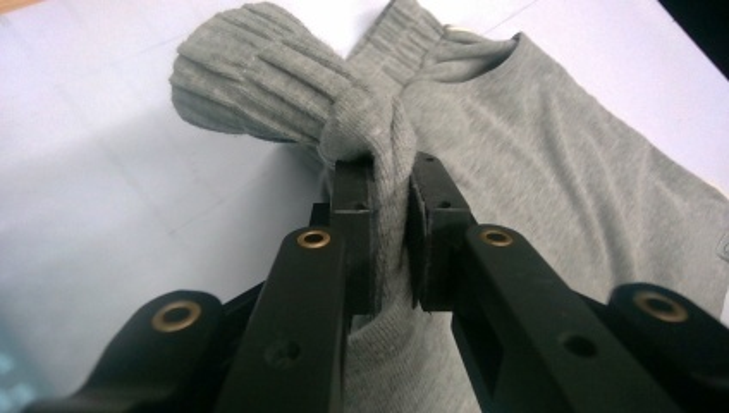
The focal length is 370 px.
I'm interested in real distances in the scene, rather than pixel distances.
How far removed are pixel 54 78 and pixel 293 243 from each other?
0.215m

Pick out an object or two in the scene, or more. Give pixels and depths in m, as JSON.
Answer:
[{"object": "ribbed sleeve cuff", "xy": [258, 81], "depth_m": 0.103}]

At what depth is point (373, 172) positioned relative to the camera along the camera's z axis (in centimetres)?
10.2

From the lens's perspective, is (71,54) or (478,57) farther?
(478,57)

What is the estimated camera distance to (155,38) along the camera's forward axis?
8.91 inches

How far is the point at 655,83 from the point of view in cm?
36.7

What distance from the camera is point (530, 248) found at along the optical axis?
75mm

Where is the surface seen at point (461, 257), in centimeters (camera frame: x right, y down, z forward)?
(2.2, 1.1, 8.2)

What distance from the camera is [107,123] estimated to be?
20.5cm

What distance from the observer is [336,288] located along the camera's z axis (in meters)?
0.064

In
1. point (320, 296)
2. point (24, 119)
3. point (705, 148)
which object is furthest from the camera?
point (705, 148)

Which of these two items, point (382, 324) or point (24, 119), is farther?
point (24, 119)

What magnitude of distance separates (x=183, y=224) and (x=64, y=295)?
61 mm

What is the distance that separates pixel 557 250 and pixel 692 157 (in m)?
0.213

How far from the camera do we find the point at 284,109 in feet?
0.343

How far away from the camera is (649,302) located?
0.064 metres

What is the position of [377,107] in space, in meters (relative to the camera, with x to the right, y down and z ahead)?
(0.004, -0.027, 0.101)

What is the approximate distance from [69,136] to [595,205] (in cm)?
33.9
